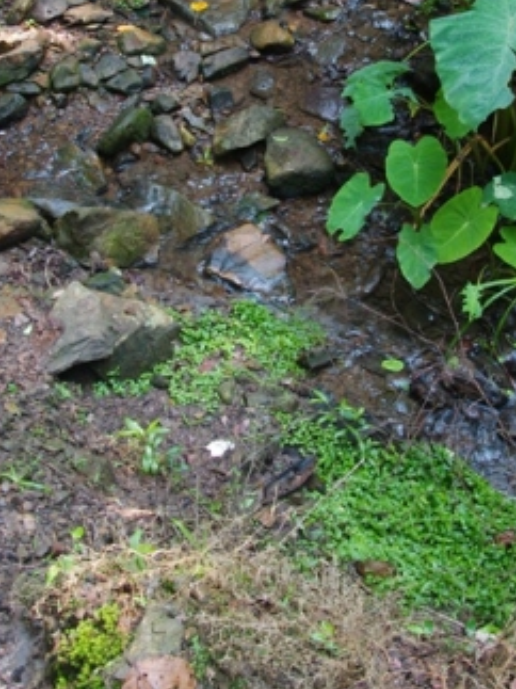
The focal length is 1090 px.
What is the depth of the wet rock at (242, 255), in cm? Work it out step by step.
Endpoints: (206, 263), (286, 263)
Physical size ≈ 32.8 cm
Size in pixels = 286 − 206 = 80 px
Distance = focal length × physical size / size in pixels = 1090 × 32.8 / 80 = 446.9 cm
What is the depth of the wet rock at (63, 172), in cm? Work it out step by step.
Endpoints: (29, 181), (106, 181)
Physical size ≈ 33.4 cm
Size in pixels = 106 − 29 = 77 px
Distance = focal length × physical size / size in pixels = 1090 × 33.4 / 77 = 472.8 cm
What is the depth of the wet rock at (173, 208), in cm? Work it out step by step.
Endpoints: (128, 187), (201, 235)
Physical size ≈ 36.9 cm
Size in pixels = √((201 − 128)² + (235 − 187)²) = 87 px
Distance = focal length × physical size / size in pixels = 1090 × 36.9 / 87 = 462.3 cm
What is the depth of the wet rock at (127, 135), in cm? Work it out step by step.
Endpoints: (94, 149), (153, 115)
Physical size ≈ 30.1 cm
Size in pixels = √((153 − 94)² + (149 − 115)²) = 68 px
Distance = focal length × physical size / size in pixels = 1090 × 30.1 / 68 = 482.5 cm
